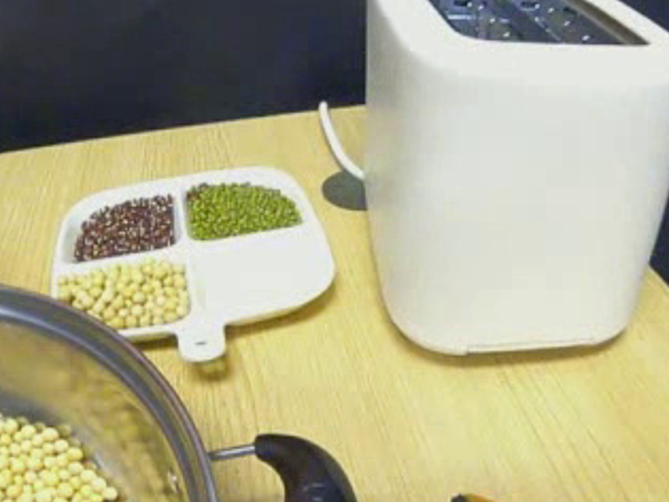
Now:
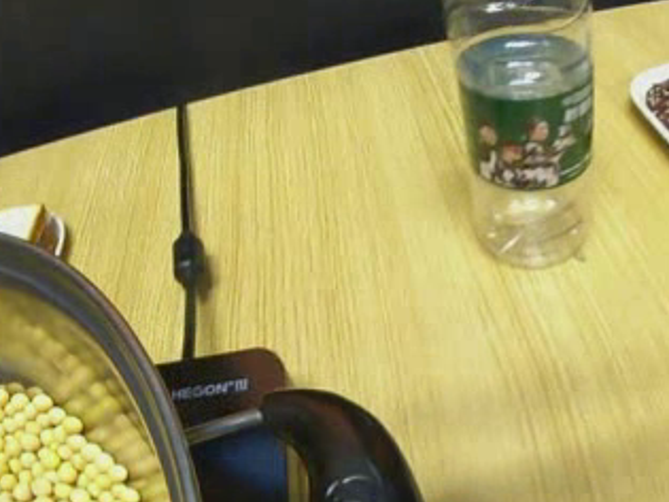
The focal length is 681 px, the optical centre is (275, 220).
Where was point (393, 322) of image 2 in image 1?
out of view
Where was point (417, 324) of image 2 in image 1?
out of view
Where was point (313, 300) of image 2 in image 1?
out of view
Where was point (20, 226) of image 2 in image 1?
out of view
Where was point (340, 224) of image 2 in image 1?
out of view
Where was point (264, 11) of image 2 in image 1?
out of view
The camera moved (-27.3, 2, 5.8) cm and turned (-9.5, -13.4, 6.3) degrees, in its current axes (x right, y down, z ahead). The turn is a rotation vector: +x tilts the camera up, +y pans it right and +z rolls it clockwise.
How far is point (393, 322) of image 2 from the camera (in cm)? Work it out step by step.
In image 1: out of view, so can't triangulate
Estimated depth ≈ 33.8 cm
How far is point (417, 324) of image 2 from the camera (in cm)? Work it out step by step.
In image 1: out of view, so can't triangulate
Estimated depth ≈ 33.2 cm
